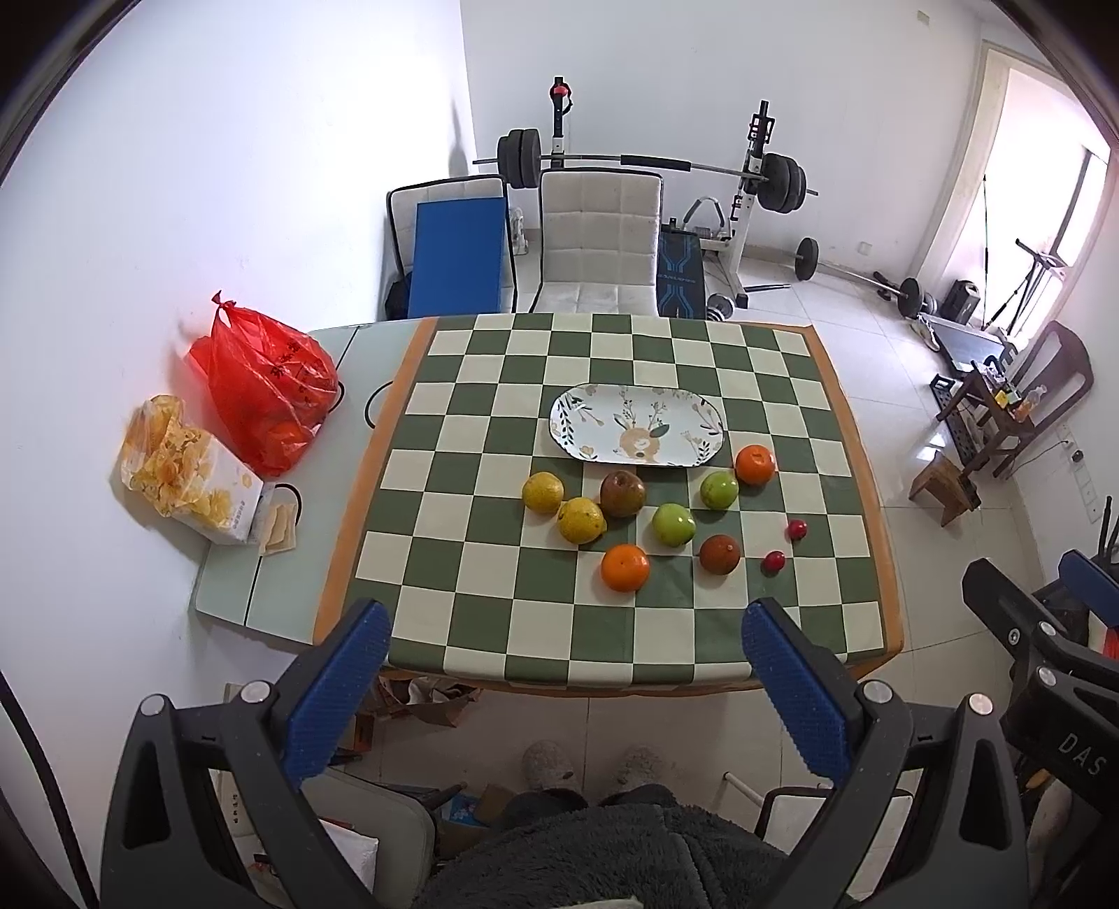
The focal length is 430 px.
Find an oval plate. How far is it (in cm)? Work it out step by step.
Pixel: (612, 424)
Edge pixels: (550, 420), (723, 430)
Size in pixels = √((723 - 550)² + (430 - 420)²) = 173 px
Actual size ≈ 27.4 cm
Depth = focal length · actual size / size in pixels = 430 · 27.4 / 173 = 68.1 cm
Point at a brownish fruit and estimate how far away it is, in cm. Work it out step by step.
Pixel: (623, 490)
Edge pixels: (622, 470), (622, 517)
Size in pixels = 517 - 470 = 47 px
Actual size ≈ 6.2 cm
Depth = focal length · actual size / size in pixels = 430 · 6.2 / 47 = 56.7 cm
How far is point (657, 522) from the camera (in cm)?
55.0
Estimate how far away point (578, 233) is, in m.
1.241
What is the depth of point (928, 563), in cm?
121.8
